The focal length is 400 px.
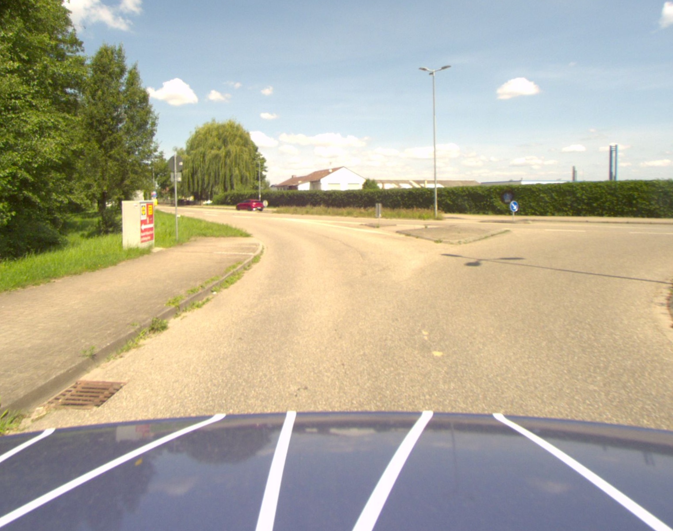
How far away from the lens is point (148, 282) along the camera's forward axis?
7.79 m

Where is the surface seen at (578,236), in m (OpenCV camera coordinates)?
(9.30, -1.23, 16.94)

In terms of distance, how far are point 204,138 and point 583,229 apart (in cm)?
6469

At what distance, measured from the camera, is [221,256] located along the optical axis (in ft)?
37.9

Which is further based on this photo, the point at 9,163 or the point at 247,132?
the point at 247,132

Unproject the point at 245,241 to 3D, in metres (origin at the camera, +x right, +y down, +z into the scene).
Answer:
(-4.00, -1.03, 16.97)

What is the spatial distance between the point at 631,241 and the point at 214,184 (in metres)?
66.8

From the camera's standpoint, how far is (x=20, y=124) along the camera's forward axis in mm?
11678

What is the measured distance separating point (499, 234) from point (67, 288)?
16.8m

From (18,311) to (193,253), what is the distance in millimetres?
6528

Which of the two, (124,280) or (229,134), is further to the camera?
(229,134)

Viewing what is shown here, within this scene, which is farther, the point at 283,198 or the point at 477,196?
the point at 283,198

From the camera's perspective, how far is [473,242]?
51.2 feet

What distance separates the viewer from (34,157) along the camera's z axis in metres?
10.6

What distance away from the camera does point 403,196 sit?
39131mm

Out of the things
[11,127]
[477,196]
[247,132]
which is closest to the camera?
[11,127]

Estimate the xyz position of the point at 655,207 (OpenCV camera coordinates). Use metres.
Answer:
(20.34, -3.95, 28.35)

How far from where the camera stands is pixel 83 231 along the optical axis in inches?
1037

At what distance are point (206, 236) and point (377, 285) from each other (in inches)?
456

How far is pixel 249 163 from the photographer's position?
72.8 m

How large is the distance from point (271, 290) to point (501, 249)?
843 cm

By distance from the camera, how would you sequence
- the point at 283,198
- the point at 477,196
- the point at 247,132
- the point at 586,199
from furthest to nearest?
the point at 247,132 → the point at 283,198 → the point at 477,196 → the point at 586,199

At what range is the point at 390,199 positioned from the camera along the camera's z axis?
40160 mm
